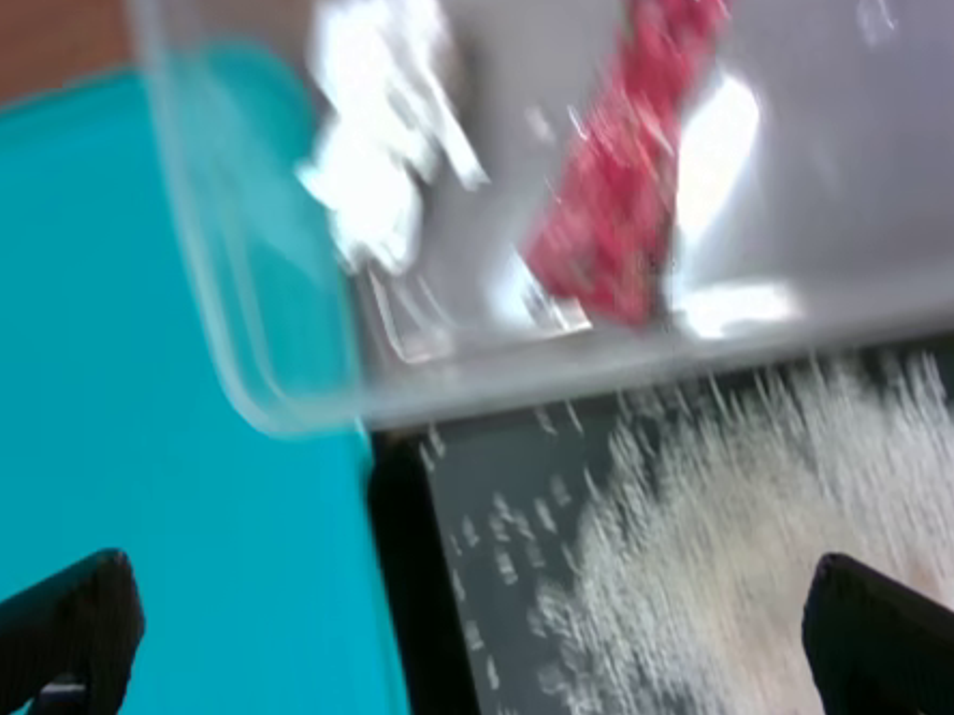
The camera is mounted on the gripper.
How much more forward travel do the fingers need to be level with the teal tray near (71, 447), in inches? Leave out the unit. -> 9.2
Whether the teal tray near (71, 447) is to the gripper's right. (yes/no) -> no
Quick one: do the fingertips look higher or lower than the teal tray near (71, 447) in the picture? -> lower
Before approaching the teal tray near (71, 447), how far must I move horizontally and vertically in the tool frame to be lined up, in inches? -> 8.3 left, 5.3 down
